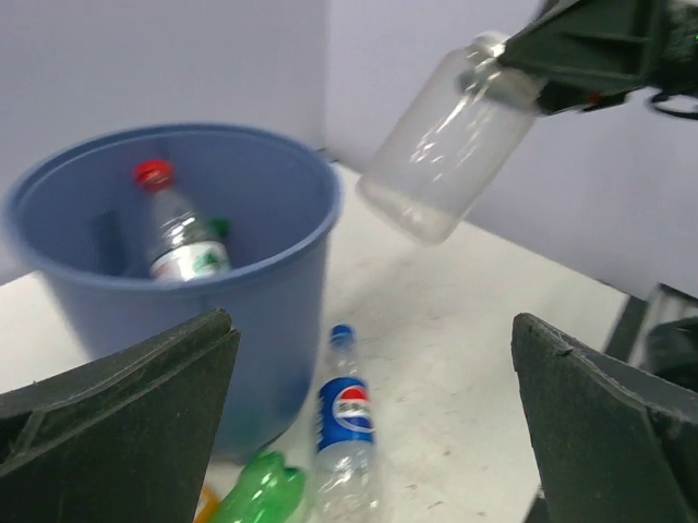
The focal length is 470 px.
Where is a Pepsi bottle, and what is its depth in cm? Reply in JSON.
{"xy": [346, 479], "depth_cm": 43.6}
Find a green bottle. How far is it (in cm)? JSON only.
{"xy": [262, 500], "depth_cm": 40.5}
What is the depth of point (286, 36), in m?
0.850
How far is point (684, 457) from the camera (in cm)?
6.1
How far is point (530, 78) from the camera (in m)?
0.275
